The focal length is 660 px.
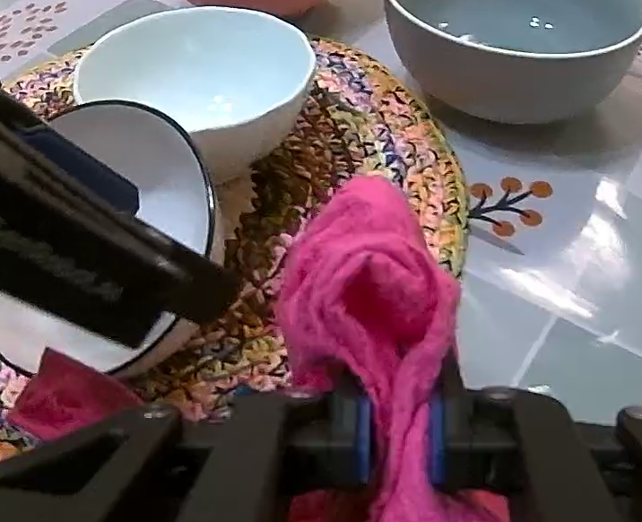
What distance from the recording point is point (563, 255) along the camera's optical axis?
314mm

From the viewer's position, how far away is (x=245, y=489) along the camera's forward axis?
75 mm

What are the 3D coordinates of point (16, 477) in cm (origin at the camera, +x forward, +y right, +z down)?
(7.3, -3.7, 2.7)

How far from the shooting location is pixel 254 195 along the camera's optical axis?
1.124ft

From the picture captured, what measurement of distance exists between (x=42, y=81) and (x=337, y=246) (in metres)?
0.377

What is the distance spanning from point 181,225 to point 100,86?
13.5 centimetres

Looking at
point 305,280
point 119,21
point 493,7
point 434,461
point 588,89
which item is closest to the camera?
point 434,461

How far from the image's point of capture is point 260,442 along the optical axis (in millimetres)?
87

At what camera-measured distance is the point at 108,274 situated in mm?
128

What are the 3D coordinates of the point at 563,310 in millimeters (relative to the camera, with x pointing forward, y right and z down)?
(293, 110, 24)

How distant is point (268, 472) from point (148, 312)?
0.072 metres

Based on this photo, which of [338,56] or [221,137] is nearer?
[221,137]

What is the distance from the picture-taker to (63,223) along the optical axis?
11.4cm

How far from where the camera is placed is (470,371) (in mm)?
277

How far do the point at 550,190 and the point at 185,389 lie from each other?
8.37 inches

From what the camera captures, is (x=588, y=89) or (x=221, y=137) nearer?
(x=221, y=137)

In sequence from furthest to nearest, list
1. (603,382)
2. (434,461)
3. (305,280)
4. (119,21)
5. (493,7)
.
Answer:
1. (119,21)
2. (493,7)
3. (603,382)
4. (305,280)
5. (434,461)

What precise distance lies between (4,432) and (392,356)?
0.215 m

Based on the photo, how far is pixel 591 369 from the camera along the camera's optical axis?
0.896 feet

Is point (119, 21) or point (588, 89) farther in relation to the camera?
point (119, 21)

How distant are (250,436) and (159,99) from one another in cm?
30.5

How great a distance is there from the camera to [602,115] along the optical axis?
0.381 meters

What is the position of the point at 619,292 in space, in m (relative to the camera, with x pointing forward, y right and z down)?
(0.297, 0.141, 0.017)
